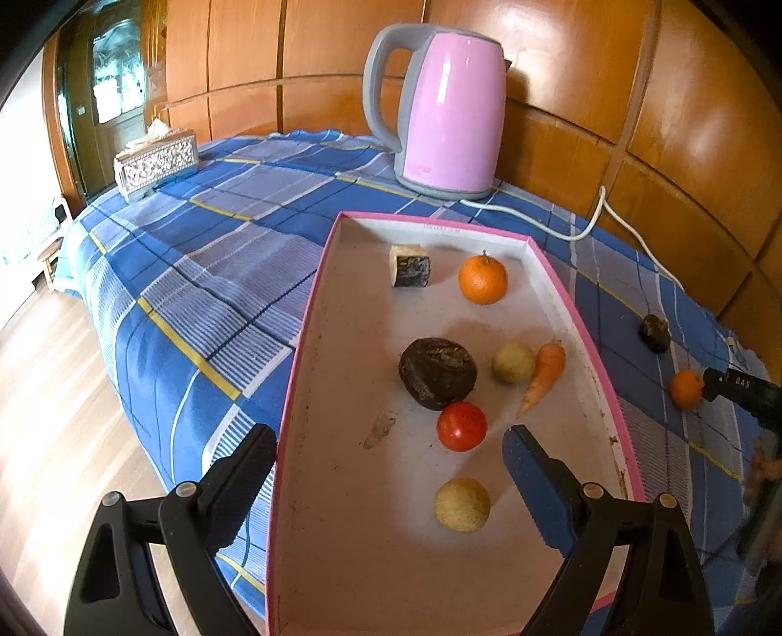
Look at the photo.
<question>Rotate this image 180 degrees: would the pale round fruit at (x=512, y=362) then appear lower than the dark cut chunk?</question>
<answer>no</answer>
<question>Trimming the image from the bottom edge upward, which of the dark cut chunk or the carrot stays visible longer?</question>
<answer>the dark cut chunk</answer>
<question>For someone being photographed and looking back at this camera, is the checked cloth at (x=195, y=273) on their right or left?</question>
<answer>right</answer>
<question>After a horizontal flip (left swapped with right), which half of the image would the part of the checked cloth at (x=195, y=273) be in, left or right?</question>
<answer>right</answer>
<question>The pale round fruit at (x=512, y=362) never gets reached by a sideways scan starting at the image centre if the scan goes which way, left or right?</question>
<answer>left</answer>
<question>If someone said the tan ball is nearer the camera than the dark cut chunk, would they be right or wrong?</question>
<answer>right</answer>
